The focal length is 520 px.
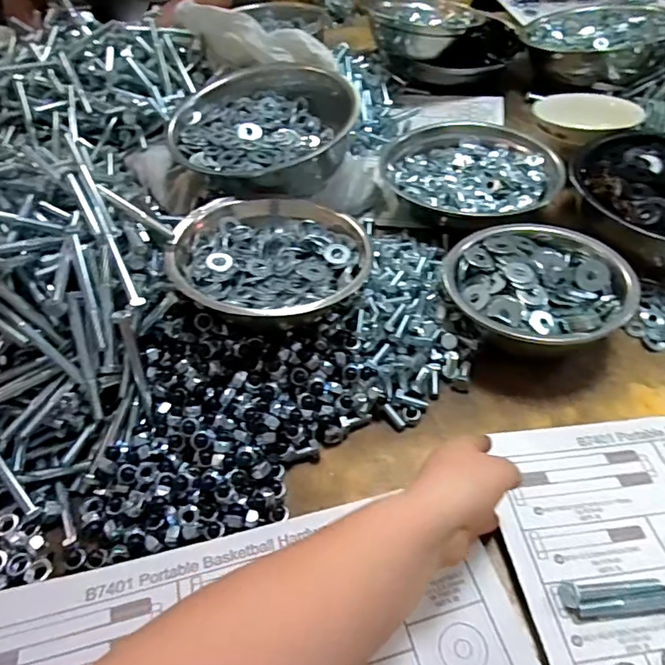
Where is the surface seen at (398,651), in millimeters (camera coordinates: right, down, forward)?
(43, 209, 338)

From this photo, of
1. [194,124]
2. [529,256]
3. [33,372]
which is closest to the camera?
[33,372]

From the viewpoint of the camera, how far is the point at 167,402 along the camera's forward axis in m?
0.450

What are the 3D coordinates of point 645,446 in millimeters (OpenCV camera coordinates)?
(270, 98, 445)

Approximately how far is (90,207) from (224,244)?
0.123 meters

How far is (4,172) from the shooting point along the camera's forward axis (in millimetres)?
454

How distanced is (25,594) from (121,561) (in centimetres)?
6.6

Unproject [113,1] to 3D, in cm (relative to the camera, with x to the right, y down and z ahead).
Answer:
(-54.5, -82.3, 128.4)

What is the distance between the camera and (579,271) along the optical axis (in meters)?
0.506

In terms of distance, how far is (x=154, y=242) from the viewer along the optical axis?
50.8 centimetres

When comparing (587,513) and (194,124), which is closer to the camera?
(587,513)

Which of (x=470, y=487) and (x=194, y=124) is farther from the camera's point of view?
(x=194, y=124)

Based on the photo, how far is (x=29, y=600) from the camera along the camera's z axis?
1.193 feet

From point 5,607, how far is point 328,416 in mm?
271

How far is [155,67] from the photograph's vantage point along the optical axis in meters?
0.706

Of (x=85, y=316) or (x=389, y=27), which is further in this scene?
(x=389, y=27)

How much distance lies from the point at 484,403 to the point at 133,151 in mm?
554

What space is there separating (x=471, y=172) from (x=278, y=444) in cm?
46.9

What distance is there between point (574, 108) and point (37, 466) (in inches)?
31.59

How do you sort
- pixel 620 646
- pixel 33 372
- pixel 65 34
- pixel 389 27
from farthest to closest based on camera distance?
pixel 389 27 → pixel 65 34 → pixel 33 372 → pixel 620 646

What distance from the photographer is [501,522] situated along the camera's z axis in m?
0.393

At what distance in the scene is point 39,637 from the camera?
34.5cm

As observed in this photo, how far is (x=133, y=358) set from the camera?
1.439 feet
